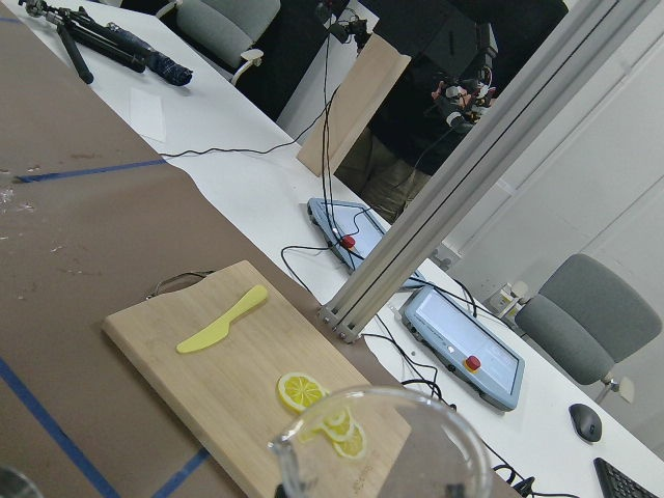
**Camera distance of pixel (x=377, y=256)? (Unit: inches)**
Approximately 25.2 in.

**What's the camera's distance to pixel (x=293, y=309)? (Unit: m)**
0.668 m or so.

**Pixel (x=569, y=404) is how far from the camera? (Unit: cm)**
Depth: 118.4 cm.

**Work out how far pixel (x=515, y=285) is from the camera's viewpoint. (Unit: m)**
Its depth is about 1.997 m.

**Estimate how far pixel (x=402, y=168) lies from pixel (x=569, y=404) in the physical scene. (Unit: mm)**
Approximately 867 mm.

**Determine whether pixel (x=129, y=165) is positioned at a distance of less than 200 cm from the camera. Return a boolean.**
true

